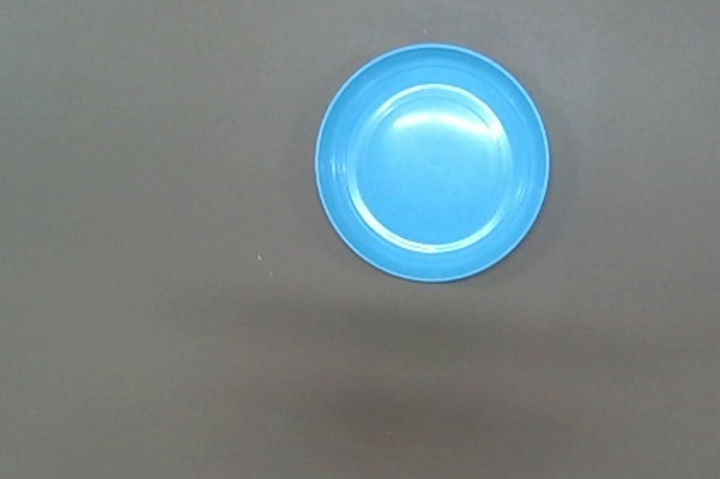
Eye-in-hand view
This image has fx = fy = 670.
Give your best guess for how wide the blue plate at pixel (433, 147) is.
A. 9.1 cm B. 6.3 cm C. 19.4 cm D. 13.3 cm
C

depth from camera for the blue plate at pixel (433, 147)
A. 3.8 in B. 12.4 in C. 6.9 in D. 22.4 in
D

